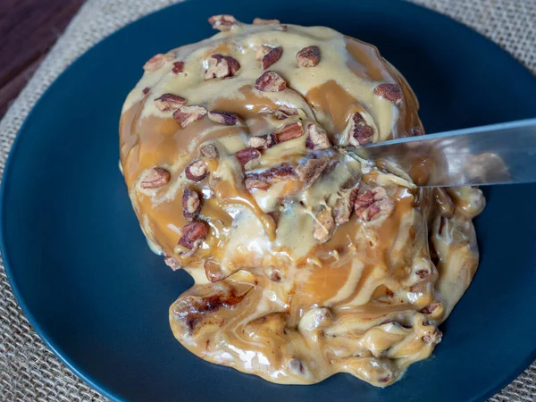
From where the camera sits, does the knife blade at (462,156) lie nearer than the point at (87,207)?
yes
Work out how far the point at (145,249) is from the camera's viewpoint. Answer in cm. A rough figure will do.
41 centimeters.
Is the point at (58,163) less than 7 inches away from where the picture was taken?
no
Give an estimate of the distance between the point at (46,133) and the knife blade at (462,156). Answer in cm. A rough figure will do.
Straight line: 20 centimeters.
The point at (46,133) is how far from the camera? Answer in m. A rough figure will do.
Somewhere near 0.44 meters.
